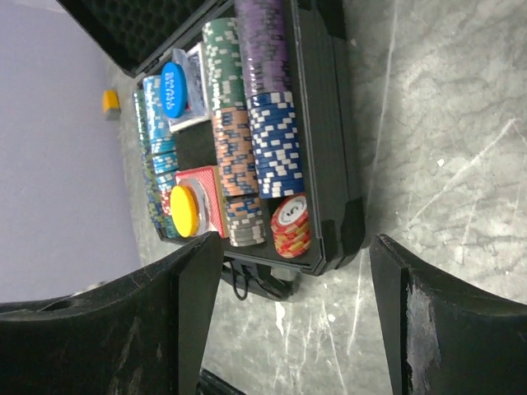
For alignment with the case at (329, 123), what lateral step should the arm take?
Answer:
18 millimeters to the right
If the end effector travels 60 millimeters straight along where it's pointed, does it stop short of the case at (329, 123)?
Answer:
yes
